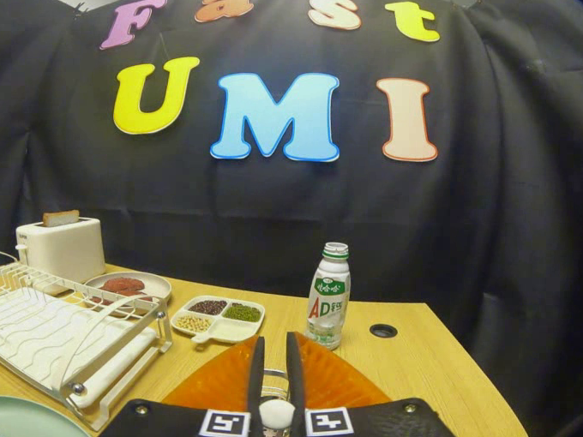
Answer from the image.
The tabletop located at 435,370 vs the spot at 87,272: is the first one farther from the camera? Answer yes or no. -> No.
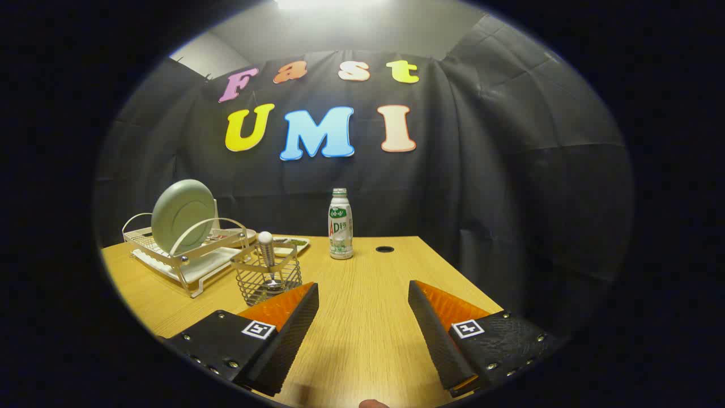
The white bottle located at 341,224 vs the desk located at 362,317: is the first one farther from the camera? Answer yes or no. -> Yes.
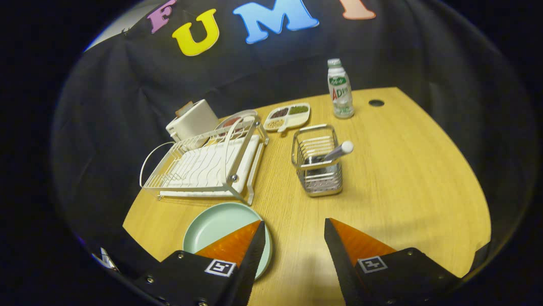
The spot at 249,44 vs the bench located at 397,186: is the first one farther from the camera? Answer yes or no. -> Yes.
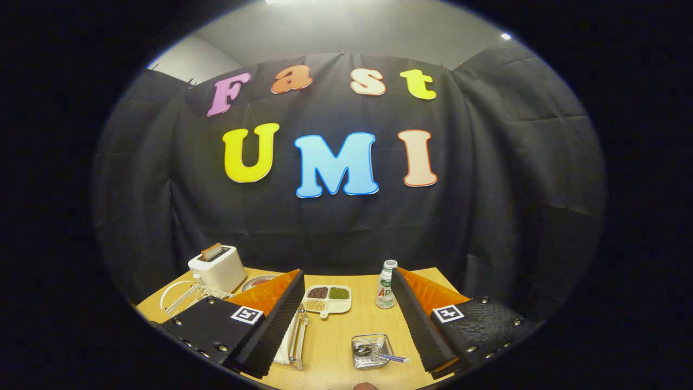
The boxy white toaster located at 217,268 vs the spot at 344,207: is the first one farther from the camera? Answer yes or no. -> No.
